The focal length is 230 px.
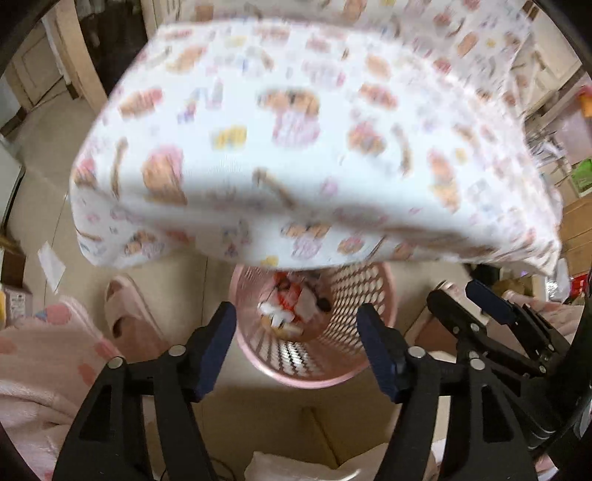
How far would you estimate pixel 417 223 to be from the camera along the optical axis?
125 millimetres

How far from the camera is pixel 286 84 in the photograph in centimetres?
12.1

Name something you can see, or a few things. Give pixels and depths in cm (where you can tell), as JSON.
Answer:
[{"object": "pink perforated waste basket", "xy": [365, 296], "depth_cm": 38.4}, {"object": "white tablecloth", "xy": [296, 148], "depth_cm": 10.5}, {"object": "paper scrap", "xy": [52, 263]}]

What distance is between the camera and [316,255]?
0.20 meters

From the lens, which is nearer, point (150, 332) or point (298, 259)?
point (298, 259)

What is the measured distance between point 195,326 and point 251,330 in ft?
0.67

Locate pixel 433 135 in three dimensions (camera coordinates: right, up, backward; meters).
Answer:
(0.104, 0.084, -0.133)

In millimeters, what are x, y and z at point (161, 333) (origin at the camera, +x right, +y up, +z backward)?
(-309, -201, -431)

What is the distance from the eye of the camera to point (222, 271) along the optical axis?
497 mm

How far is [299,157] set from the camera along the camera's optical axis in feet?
0.34

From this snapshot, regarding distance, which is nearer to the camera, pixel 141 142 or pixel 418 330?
pixel 141 142

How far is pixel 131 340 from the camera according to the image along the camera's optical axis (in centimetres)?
33.6

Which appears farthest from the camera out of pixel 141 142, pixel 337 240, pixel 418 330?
pixel 418 330

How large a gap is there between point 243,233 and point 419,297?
57.2 cm

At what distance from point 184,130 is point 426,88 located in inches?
8.86

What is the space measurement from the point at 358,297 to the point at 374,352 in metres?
0.33

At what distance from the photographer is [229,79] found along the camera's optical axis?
115 millimetres

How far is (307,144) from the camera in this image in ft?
0.35
